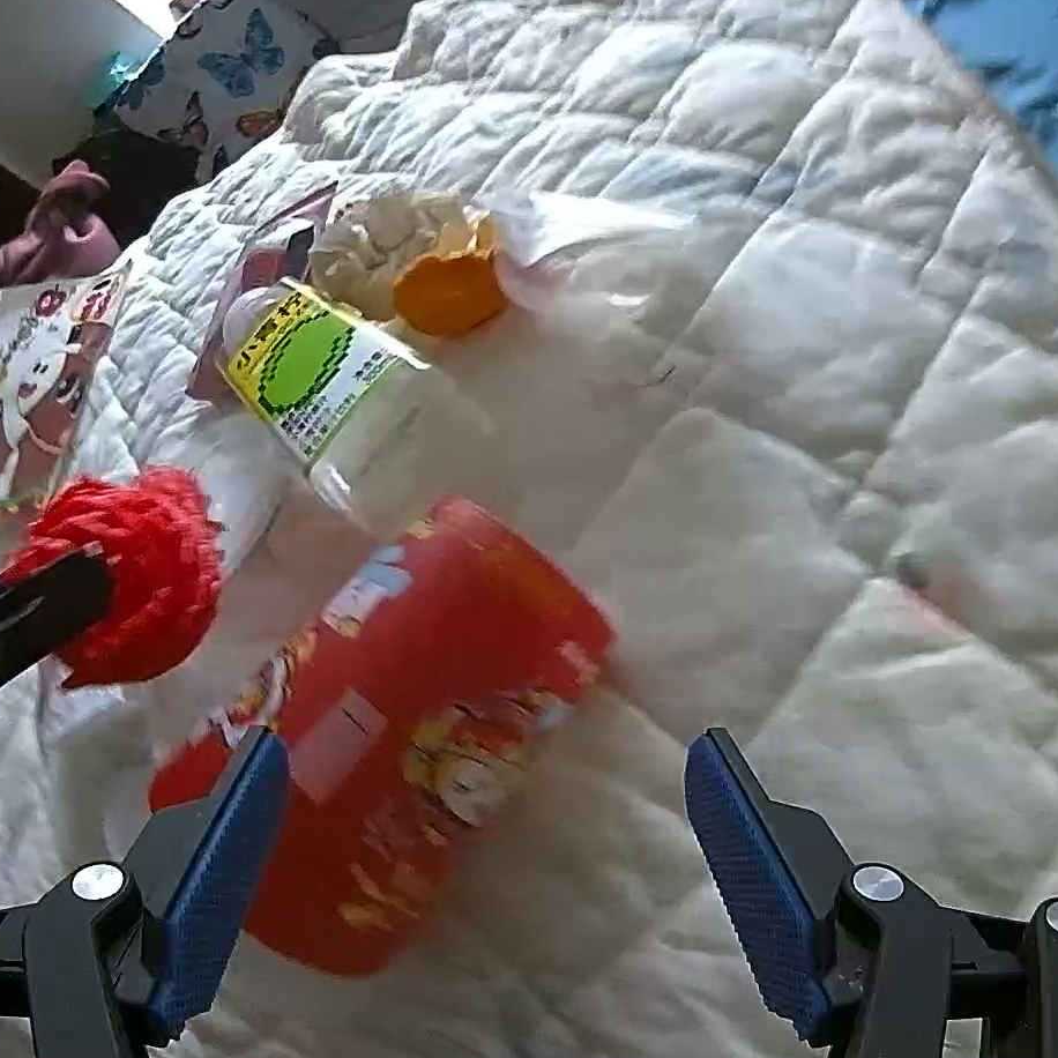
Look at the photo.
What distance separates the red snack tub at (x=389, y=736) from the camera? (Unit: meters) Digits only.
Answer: 0.140
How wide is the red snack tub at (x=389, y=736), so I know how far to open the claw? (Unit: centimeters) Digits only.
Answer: 5.7
